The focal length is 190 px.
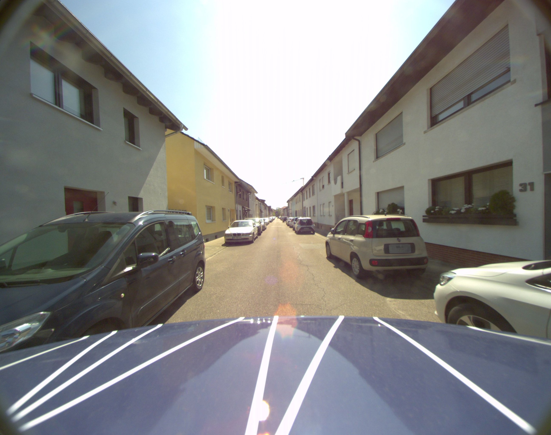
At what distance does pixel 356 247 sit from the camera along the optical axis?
4700 millimetres

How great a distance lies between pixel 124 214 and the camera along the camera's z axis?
20.0 ft

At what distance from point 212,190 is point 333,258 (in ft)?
34.5

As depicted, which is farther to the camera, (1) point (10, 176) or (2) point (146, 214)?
(2) point (146, 214)

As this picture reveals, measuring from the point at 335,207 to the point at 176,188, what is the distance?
39.7 ft

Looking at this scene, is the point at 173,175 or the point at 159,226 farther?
the point at 173,175

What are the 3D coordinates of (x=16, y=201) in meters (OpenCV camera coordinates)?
(-4.82, -0.33, 3.58)

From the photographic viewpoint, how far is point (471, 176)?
16.1 ft

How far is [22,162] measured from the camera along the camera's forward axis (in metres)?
3.67

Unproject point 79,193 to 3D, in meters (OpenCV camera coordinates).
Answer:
(-4.81, -0.64, 4.72)

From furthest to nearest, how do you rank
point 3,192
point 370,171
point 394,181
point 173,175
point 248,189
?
point 248,189 > point 173,175 > point 370,171 > point 394,181 > point 3,192

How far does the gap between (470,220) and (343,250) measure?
314 cm

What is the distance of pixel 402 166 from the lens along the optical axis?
738 cm

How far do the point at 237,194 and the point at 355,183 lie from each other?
13497mm

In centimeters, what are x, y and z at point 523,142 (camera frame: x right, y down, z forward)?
(480, -149, 375)

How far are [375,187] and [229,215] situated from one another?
1311 cm

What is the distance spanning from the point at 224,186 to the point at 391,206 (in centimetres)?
1340

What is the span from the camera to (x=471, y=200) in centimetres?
488

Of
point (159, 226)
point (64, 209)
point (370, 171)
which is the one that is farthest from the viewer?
point (370, 171)

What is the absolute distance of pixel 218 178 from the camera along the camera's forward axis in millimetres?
15494

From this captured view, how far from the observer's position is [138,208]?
683 centimetres

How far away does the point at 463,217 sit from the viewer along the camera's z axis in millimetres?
4853

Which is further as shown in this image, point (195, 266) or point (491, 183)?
point (491, 183)
